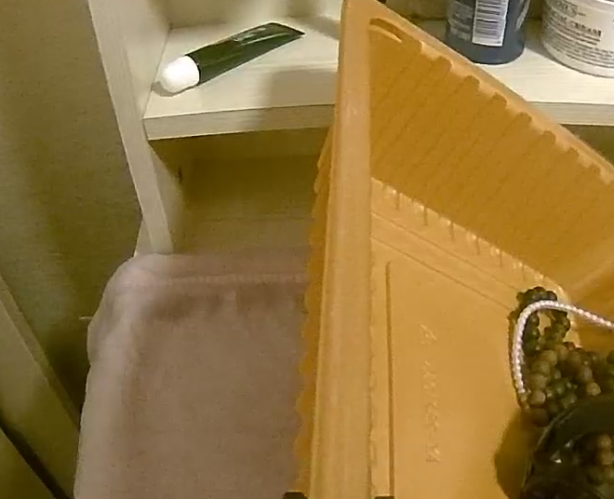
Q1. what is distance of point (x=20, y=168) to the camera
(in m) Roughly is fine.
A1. 0.46 meters.

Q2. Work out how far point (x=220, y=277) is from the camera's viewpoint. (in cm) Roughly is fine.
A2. 37 centimeters.

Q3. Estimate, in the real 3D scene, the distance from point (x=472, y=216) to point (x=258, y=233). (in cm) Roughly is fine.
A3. 13 centimeters.

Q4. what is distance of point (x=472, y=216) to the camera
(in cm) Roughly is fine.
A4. 33 centimeters.

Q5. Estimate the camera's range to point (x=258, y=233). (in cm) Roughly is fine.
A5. 40 centimeters.

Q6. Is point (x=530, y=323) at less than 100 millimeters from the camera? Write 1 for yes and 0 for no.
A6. 0

